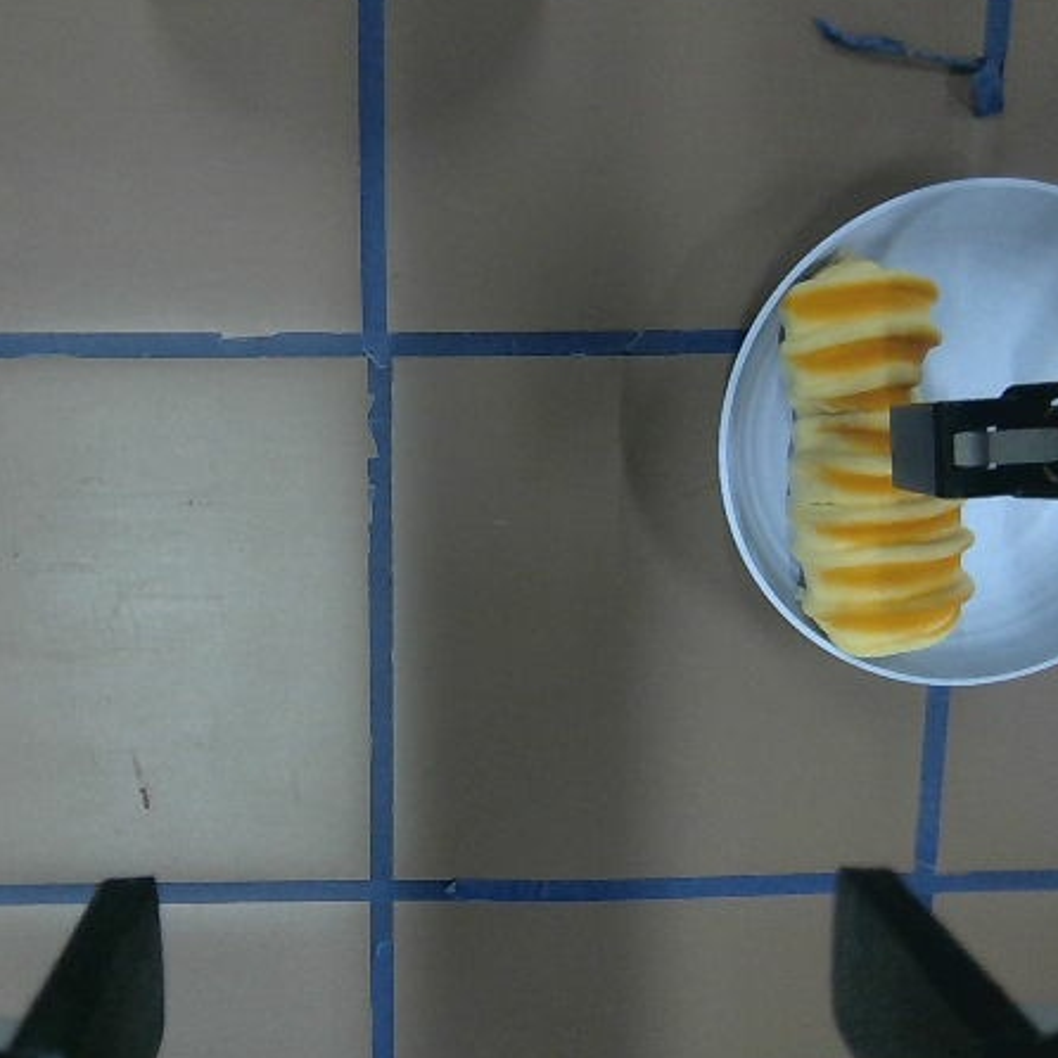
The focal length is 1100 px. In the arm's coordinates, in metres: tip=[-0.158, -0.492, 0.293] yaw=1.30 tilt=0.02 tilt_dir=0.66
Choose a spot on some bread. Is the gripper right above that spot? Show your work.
Bread: pixel (881, 549)
Spot straight below the gripper: (425, 545)
Offset right in the image ≈ 0.171 m
Offset up in the image ≈ 0.002 m
Image right, in the arm's axes = (cos(yaw), sin(yaw)) = (cos(1.30), sin(1.30)) = (0.267, 0.964)
Image up, in the arm's axes = (-sin(yaw), cos(yaw)) = (-0.964, 0.267)
Move = offset right × image right + offset up × image up = 0.171 × (0.267, 0.964) + 0.002 × (-0.964, 0.267) = (0.044, 0.165) m
Target = tip + move = (-0.158, -0.492) + (0.044, 0.165) = (-0.114, -0.327) m
Length of the move = √(0.044² + 0.165²) = 0.171 m
Lined up (within 0.02 m)? 0.171 ≥ 0.02, so no
